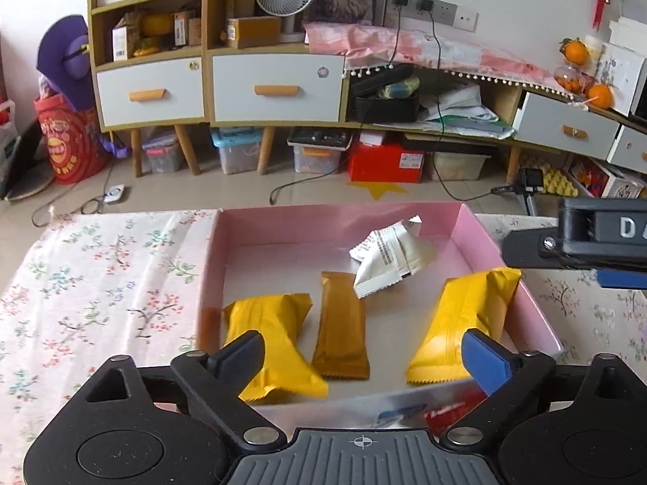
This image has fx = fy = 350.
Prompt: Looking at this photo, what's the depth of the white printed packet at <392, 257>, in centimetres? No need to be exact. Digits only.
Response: 28

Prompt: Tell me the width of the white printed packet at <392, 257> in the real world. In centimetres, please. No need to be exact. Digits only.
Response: 6

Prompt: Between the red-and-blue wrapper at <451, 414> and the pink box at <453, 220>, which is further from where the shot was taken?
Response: pink box

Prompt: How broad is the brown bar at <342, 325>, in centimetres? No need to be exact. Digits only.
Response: 4

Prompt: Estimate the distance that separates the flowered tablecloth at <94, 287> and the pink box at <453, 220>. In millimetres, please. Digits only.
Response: 383

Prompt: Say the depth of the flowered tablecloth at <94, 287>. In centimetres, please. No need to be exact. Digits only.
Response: 27

